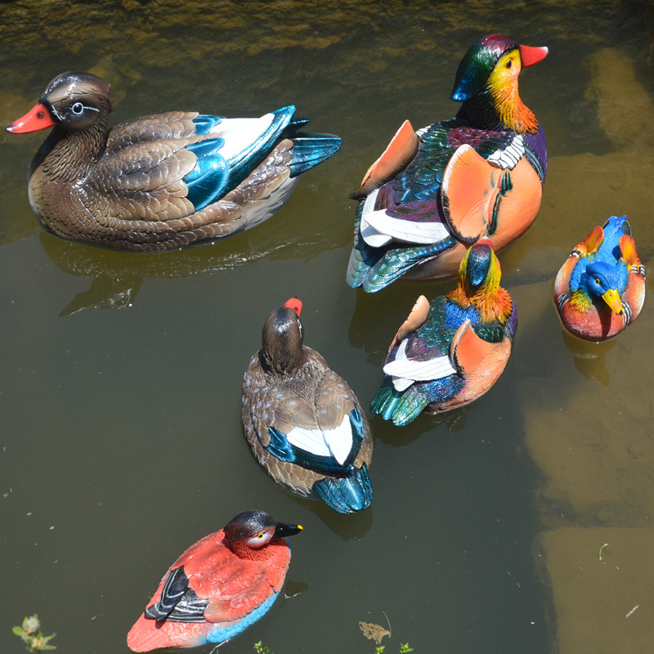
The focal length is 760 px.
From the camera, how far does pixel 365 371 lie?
192 inches

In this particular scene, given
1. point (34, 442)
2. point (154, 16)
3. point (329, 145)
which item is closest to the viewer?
point (34, 442)

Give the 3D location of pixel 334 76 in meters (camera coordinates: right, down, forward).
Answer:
(0.07, -2.10, 6.36)

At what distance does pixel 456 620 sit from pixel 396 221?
7.67 ft

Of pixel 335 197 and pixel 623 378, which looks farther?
pixel 335 197

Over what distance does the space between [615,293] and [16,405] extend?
3.81 metres

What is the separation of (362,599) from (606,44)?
5.06m

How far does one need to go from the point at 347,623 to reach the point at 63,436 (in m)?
2.07

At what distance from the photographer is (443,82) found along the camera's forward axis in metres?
6.30

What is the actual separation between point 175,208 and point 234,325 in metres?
0.90

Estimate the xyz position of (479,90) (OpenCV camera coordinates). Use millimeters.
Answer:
(1031, -1601, 5125)

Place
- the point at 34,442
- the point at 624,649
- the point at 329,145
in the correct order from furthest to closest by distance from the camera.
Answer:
the point at 329,145, the point at 34,442, the point at 624,649

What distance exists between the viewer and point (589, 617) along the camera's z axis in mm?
4012

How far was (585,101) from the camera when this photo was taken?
20.4 ft

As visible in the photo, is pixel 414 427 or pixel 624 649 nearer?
pixel 624 649

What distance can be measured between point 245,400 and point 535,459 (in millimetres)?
1764

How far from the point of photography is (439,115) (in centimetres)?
617

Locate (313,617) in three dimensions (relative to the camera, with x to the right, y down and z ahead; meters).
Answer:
(-0.07, 1.55, 4.05)

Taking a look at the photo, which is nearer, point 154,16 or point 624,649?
point 624,649

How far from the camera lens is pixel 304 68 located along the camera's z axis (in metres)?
6.41

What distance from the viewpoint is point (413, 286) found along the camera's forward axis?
5.28 metres

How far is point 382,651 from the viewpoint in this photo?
3.86m

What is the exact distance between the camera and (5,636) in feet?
13.2
